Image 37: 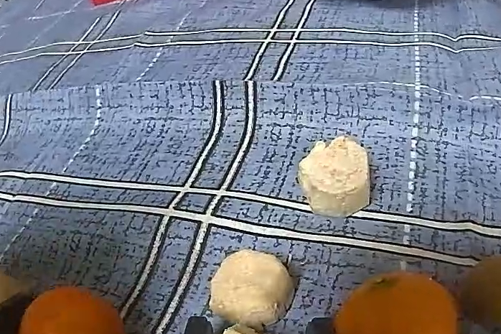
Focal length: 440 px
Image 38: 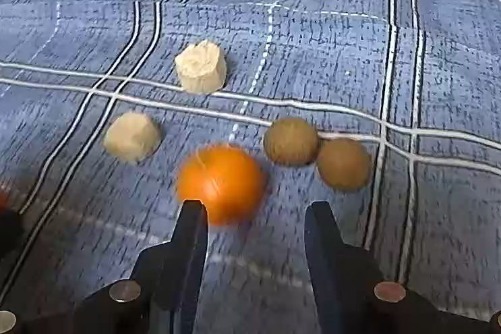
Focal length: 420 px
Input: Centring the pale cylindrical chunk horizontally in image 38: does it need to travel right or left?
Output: Right.
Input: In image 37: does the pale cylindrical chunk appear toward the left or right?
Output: Right.
